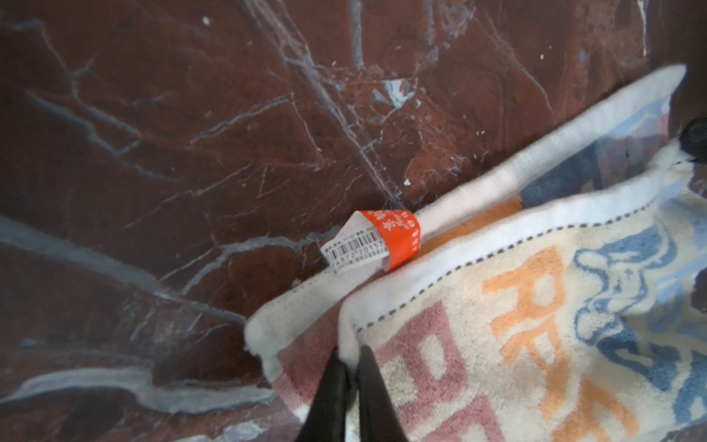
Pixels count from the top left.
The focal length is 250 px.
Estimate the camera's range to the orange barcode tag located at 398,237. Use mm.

It's 90 mm away.

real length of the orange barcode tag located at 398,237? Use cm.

My estimate is 3.6 cm.

